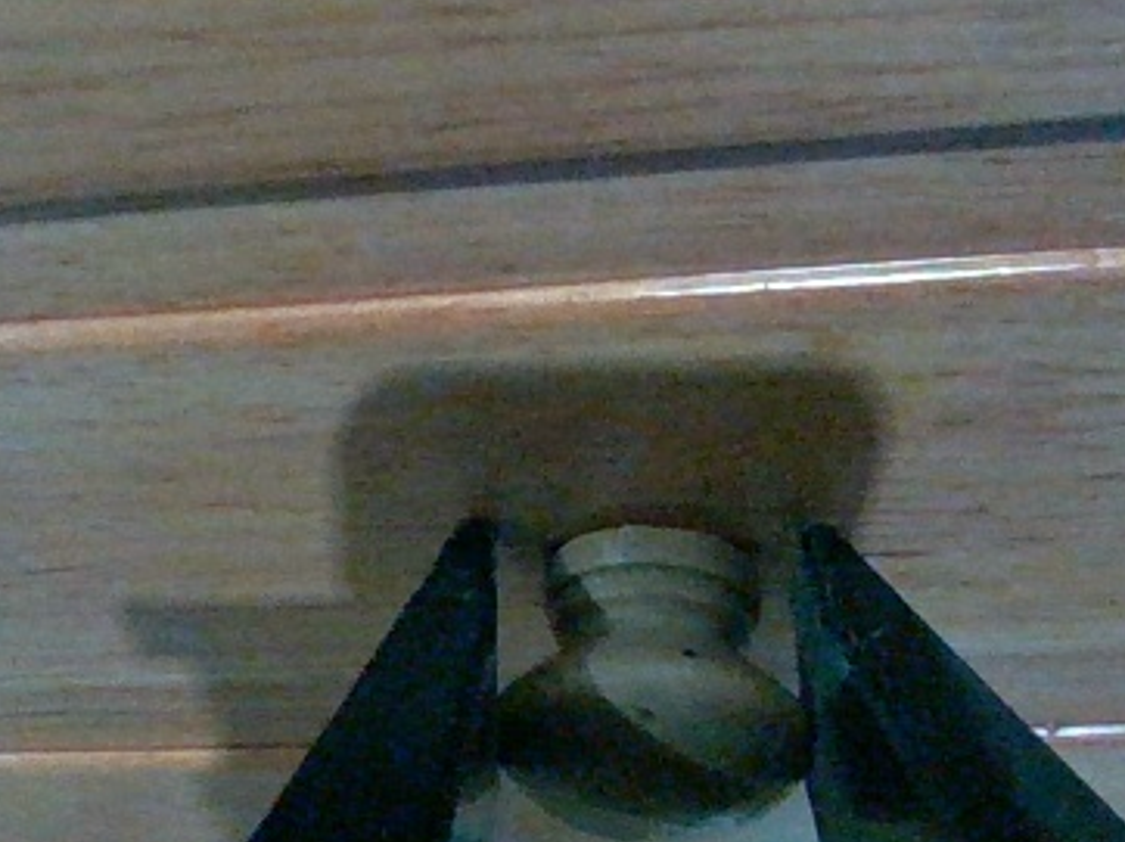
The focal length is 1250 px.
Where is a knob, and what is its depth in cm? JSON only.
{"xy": [644, 706], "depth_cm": 8.7}
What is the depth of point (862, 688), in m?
0.079
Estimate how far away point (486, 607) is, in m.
0.078
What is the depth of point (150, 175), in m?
0.073
